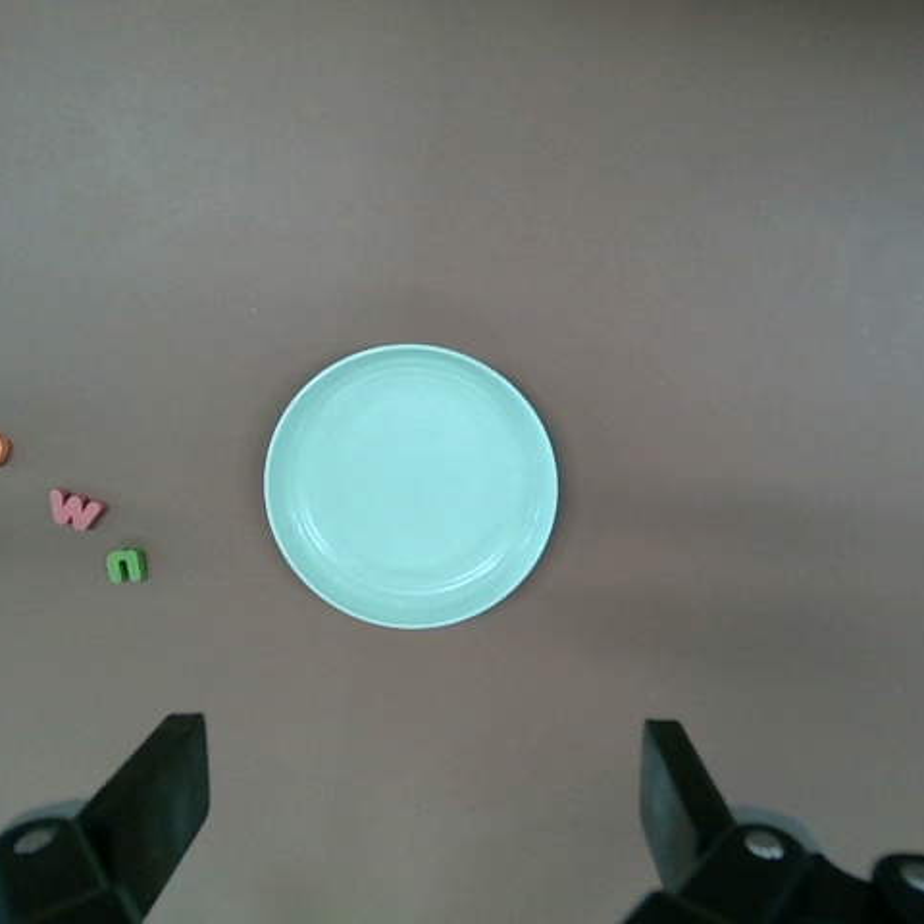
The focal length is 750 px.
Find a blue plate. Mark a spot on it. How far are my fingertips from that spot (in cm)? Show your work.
Where the fingertips would meet: pixel (431, 736), depth ≈ 16.4 cm
Blue plate: pixel (409, 461), depth ≈ 52.4 cm
Ahead = object depth - fingertip depth = 52.4 - 16.4 = 36.0 cm
Right of the fingertips ≈ -3.9 cm
Down from the fingertips ≈ -6.3 cm
Straight-line distance = √(ahead² + right² + down²) = √(36.0² + (-3.9)² + (-6.3)²) = 36.8 cm
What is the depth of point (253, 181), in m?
0.491
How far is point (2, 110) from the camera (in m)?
0.482
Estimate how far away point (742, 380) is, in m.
0.517
